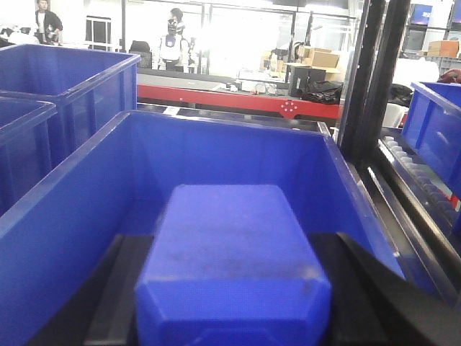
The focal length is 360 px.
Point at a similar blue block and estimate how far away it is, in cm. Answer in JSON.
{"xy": [233, 273], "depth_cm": 7.4}
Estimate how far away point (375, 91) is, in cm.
86.2
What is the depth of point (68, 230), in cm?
42.2
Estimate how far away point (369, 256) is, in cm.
9.6
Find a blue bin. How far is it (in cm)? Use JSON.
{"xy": [90, 84], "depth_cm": 73.7}
